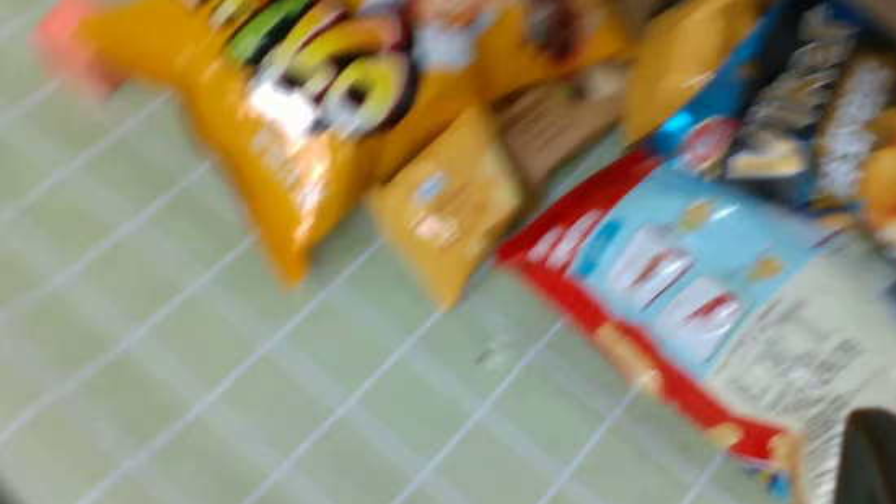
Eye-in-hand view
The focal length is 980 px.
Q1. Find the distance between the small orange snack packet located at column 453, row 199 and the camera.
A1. 48.3 cm.

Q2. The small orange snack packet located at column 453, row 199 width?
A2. 7.5 cm.

